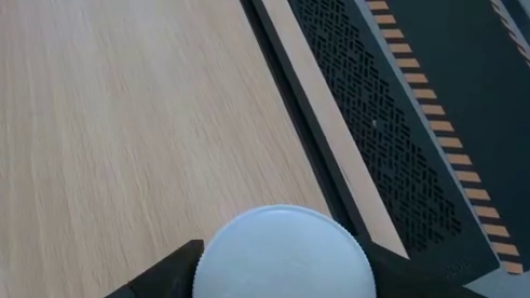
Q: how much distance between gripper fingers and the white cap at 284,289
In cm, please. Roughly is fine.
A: It's 3 centimetres.
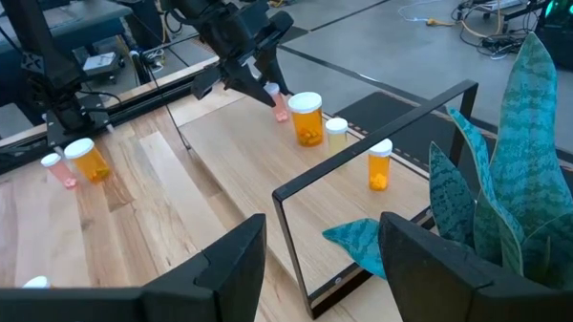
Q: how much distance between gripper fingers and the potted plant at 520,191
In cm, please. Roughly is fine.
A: It's 17 centimetres.
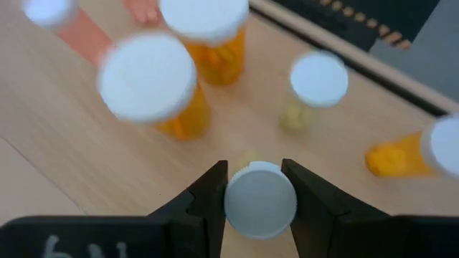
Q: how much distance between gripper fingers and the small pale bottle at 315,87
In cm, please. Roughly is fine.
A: It's 5 centimetres.
